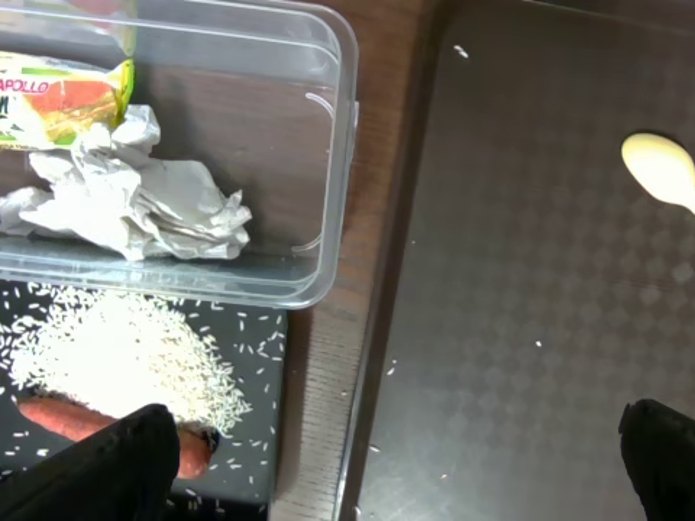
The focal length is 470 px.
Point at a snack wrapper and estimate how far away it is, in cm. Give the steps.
Pixel: (23, 100)
Edge pixels: (26, 150), (31, 57)
Size in pixels = √((31 − 26)² + (150 − 57)²) = 93 px
Actual size ≈ 5.5 cm
Distance from the camera = focal length × actual size ÷ size in pixels = 470 × 5.5 ÷ 93 = 27.8 cm
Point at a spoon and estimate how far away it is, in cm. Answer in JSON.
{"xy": [658, 159], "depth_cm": 29.7}
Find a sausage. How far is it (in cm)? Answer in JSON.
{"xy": [62, 417], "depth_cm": 30.9}
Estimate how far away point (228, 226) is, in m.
0.28
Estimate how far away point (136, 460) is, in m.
0.08
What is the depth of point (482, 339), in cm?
31.1
